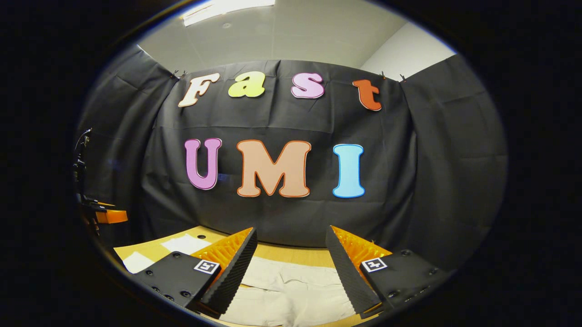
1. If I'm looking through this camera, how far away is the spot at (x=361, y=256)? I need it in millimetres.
approx. 77 millimetres
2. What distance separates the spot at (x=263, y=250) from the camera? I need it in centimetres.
approx. 60.1 centimetres
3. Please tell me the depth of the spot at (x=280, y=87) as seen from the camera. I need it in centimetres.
approx. 74.7 centimetres
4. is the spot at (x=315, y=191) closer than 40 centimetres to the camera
nope
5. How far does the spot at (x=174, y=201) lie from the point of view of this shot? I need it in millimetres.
approx. 613 millimetres
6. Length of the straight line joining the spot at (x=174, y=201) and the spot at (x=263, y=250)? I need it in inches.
approx. 23.0 inches
